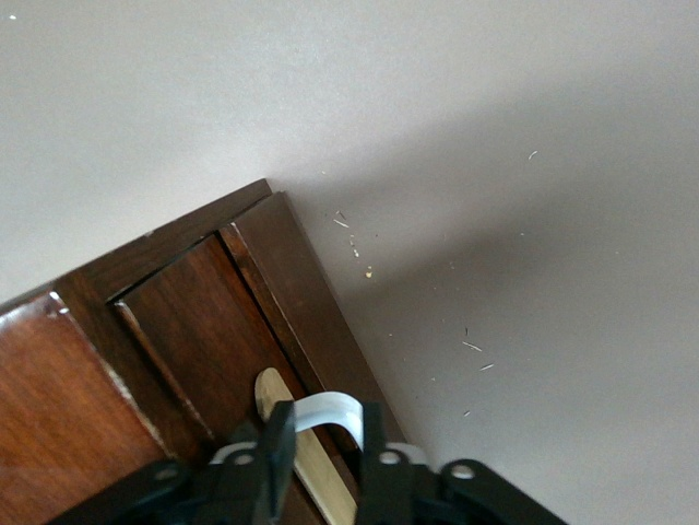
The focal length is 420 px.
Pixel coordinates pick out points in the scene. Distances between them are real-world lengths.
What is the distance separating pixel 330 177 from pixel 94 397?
0.218 meters

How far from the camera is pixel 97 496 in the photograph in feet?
0.328

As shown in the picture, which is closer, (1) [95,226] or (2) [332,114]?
(2) [332,114]

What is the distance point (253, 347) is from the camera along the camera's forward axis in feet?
0.600

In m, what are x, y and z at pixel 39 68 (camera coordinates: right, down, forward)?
(-0.211, -0.134, 0.283)

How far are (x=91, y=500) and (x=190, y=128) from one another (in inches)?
9.86

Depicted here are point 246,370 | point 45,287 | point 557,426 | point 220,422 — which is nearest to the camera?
point 45,287

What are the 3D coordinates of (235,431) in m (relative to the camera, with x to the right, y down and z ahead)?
(-0.040, 0.056, 0.145)

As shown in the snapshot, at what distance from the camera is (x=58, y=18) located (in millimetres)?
273

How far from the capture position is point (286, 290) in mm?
230

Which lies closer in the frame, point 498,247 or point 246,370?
point 246,370

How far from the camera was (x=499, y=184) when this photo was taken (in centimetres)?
29.6

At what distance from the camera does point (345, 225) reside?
309 millimetres

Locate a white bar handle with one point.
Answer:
[328,412]

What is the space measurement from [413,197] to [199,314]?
19.0cm

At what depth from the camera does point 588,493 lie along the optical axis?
1.219 feet

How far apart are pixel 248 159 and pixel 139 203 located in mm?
90

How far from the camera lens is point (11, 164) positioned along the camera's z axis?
11.98 inches
